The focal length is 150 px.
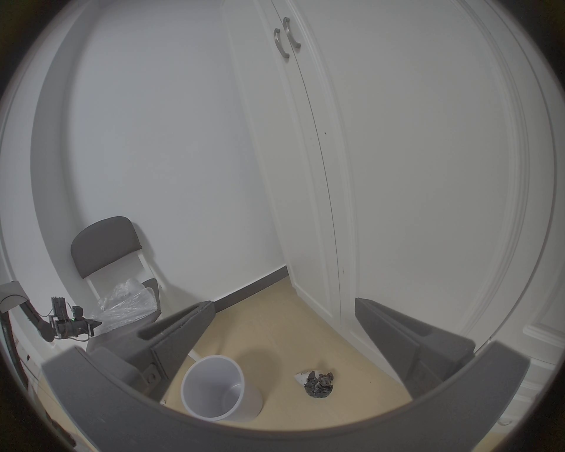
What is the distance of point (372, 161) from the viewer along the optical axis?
0.721ft

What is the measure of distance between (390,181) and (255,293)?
3.393ft

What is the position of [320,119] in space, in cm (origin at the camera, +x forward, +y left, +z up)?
(26.8, -7.9, 22.2)

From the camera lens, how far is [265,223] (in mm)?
947

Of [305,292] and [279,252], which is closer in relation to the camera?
[305,292]

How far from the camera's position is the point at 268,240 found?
982 mm

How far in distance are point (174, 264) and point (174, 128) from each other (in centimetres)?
72.8

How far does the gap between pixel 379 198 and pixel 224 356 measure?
0.629m

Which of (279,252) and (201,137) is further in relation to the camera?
(279,252)

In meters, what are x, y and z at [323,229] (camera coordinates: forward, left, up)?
(0.413, -0.115, -0.008)

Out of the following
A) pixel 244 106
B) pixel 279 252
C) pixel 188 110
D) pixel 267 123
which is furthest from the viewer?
pixel 279 252

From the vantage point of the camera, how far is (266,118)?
17.00 inches

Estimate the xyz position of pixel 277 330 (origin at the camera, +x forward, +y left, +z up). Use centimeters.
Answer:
(70.2, 2.4, -54.2)

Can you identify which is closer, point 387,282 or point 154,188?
point 387,282

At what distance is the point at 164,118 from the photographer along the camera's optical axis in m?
0.543

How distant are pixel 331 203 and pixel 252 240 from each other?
668mm

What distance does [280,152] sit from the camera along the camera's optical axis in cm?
44.9

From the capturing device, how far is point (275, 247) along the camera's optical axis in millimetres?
1018

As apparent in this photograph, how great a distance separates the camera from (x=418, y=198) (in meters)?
0.176

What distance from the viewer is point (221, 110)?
2.206ft

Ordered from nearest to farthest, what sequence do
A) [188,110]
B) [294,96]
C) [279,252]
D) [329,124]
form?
[329,124]
[294,96]
[188,110]
[279,252]

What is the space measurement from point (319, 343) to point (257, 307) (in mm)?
444

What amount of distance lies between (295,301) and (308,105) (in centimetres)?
93.4
